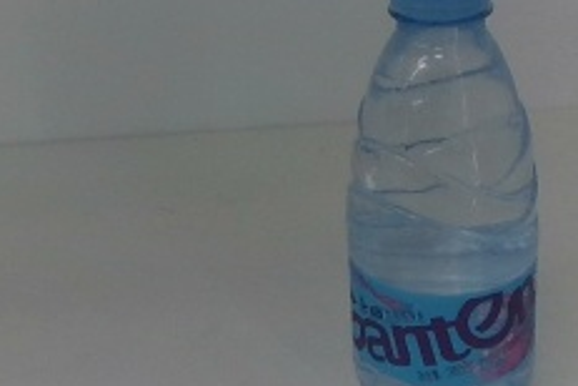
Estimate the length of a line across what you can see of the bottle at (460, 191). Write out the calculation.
Actual size ≈ 6.3 cm
Endpoints: (349, 191), (536, 191)
Apparent size = 536 - 349 = 187 px
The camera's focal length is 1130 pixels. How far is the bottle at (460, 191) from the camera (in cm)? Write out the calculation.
Depth = focal length · actual size / apparent size = 1130 · 6.3 / 187 = 38.1 cm
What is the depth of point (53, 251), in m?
0.548
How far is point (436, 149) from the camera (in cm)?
36.6
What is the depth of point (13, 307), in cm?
50.4
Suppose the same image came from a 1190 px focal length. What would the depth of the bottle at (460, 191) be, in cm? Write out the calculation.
Depth = focal length · actual size / apparent size = 1190 · 6.3 / 187 = 40.1 cm
